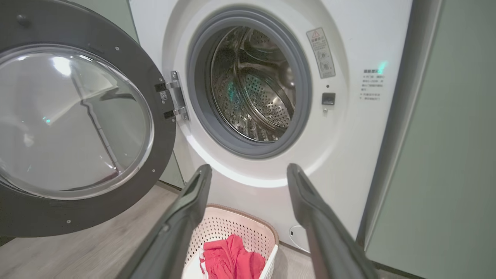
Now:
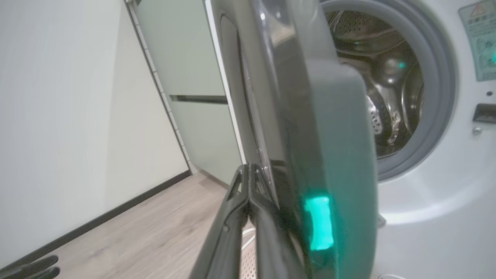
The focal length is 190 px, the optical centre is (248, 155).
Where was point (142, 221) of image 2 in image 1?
hidden
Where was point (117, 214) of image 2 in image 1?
hidden
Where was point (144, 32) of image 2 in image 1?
hidden
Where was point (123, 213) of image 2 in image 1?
hidden
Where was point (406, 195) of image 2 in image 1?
[295, 161]
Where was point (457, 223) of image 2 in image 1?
[324, 174]
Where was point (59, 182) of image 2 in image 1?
out of view
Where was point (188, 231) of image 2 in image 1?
[121, 232]
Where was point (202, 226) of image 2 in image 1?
[137, 224]
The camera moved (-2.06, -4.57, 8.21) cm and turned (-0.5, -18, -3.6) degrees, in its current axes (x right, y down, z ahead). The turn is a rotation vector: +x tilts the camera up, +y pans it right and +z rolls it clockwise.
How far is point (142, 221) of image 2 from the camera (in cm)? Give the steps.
In image 1: hidden, so can't triangulate
Depth ~ 92.6 cm
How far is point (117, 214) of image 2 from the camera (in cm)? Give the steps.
In image 1: hidden, so can't triangulate
Depth ~ 100.2 cm
